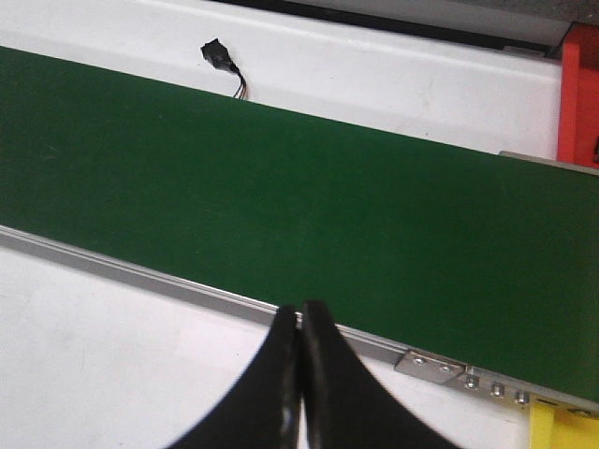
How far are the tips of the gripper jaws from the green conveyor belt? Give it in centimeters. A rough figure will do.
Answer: ~19 centimeters
